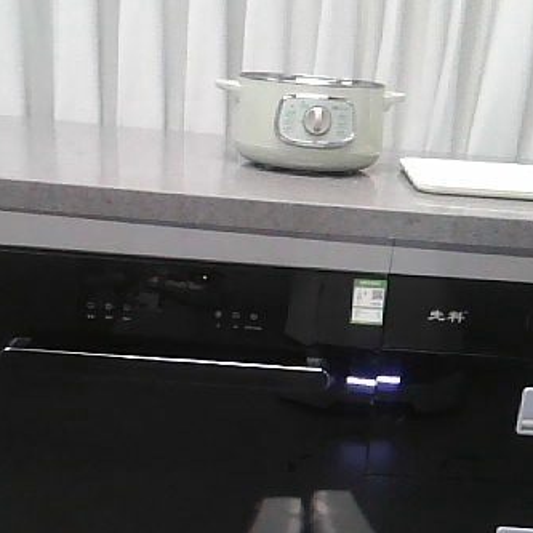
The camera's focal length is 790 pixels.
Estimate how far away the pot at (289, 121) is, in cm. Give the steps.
True size ~ 23.0 cm
Opposite edges: (233, 117), (381, 128)
Apparent size = sqrt((381 - 233)**2 + (128 - 117)**2) = 148 px
Distance = focal length * true size / apparent size = 790 * 23.0 / 148 = 122.8 cm
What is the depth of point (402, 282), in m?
1.053
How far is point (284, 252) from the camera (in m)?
1.034
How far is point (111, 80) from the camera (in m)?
1.598
